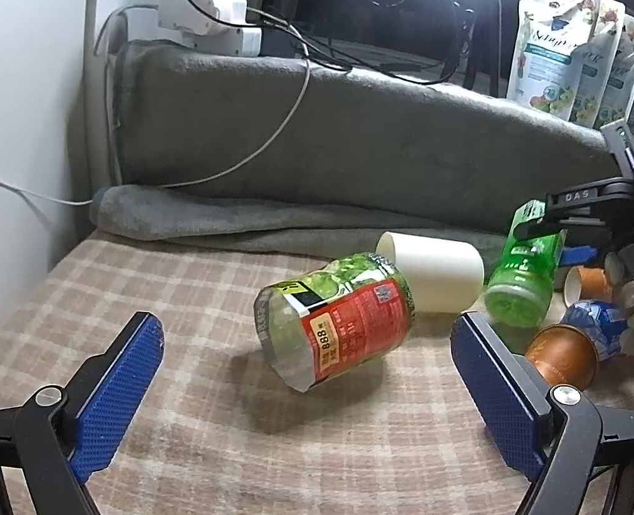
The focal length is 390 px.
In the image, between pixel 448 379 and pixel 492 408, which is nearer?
pixel 492 408

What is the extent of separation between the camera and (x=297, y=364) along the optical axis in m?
0.257

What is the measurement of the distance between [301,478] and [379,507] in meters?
0.053

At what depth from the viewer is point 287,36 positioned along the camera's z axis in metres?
0.368

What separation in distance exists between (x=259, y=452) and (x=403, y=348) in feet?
0.528

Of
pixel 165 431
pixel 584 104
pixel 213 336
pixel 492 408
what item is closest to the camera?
pixel 492 408

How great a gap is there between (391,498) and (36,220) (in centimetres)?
42.1

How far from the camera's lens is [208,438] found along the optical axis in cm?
22.4

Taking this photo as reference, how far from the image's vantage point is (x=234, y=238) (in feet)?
1.324

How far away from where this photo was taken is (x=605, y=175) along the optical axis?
0.393 meters

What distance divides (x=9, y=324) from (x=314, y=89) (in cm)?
37.5

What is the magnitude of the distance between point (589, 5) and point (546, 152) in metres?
0.268

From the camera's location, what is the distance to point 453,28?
0.395 metres

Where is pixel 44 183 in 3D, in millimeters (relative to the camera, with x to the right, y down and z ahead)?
(-301, -73, 344)

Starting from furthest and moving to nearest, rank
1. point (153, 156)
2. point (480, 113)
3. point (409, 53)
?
point (409, 53)
point (153, 156)
point (480, 113)

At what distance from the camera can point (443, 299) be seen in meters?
0.342

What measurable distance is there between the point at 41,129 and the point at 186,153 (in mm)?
172

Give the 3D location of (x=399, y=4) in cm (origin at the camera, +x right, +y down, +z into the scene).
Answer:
(25.2, -74.0, 94.4)

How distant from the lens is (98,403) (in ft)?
0.243

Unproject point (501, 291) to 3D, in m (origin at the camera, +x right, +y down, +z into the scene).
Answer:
(0.166, 0.034, 0.320)

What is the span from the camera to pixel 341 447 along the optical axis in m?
0.241

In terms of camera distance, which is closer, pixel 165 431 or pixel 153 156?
pixel 165 431

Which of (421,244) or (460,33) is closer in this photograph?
(421,244)
